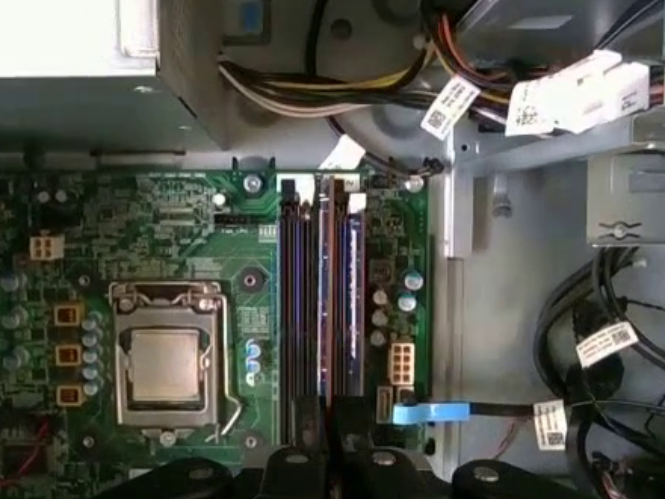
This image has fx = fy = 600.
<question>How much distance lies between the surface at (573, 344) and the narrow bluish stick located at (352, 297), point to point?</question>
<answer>0.123 metres</answer>
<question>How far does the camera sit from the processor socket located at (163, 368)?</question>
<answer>0.262 metres</answer>
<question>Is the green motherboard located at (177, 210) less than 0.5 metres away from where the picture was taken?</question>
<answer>yes</answer>
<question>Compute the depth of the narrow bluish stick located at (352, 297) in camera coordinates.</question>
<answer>0.252 metres</answer>
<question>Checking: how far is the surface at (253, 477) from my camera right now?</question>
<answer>0.118 metres</answer>
